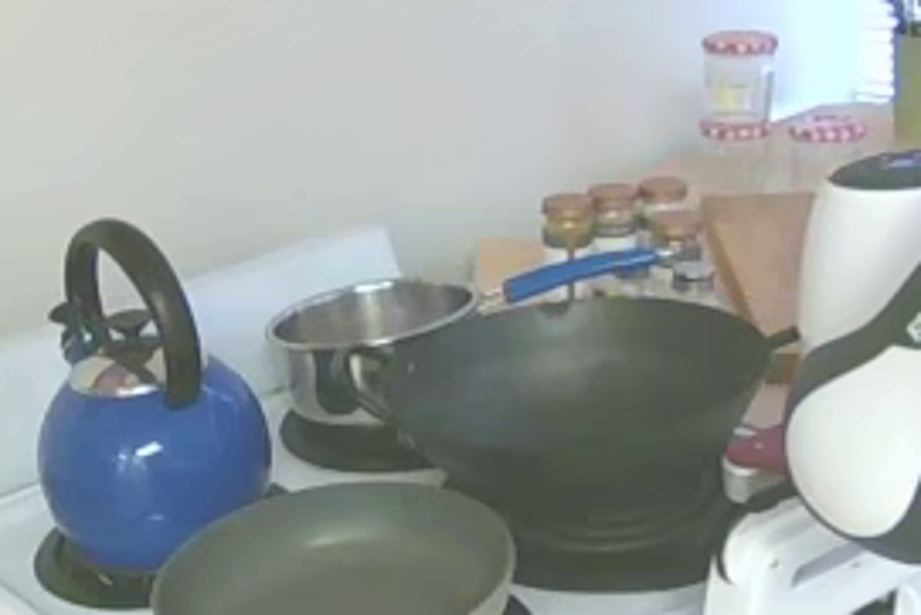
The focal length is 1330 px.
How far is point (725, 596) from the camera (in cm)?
69.4
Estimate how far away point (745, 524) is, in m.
0.677
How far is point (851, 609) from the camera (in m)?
0.740
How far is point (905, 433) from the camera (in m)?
0.520
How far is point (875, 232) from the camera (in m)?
0.616
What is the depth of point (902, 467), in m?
0.524
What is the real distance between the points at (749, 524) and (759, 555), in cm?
1.6
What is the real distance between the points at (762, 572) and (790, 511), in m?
0.037
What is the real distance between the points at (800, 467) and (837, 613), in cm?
19.4
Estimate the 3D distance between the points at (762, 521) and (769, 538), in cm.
1.0
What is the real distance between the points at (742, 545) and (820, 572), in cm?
5.3
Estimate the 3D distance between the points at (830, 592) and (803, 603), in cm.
2.0
